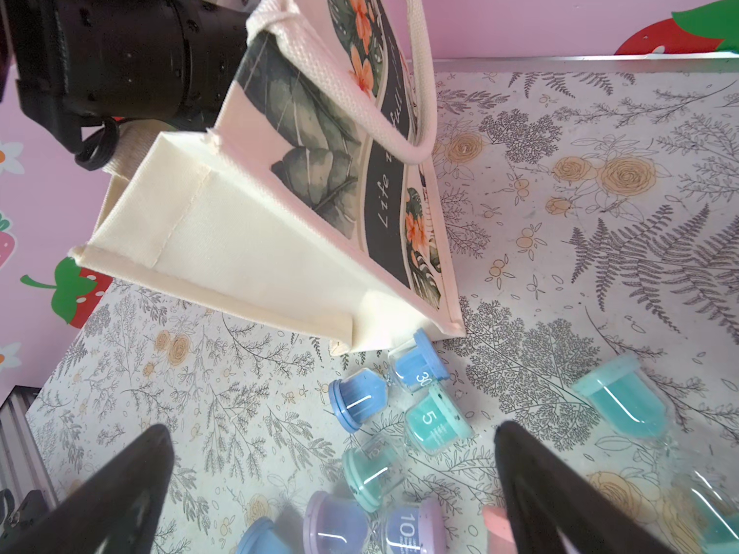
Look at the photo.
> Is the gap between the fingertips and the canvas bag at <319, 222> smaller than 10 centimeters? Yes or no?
Yes
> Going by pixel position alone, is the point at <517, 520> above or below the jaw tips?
Below
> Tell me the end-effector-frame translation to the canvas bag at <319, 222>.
Left by 0.6 centimeters / up by 3.6 centimeters / forward by 7.5 centimeters
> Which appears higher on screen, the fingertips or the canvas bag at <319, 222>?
The canvas bag at <319, 222>
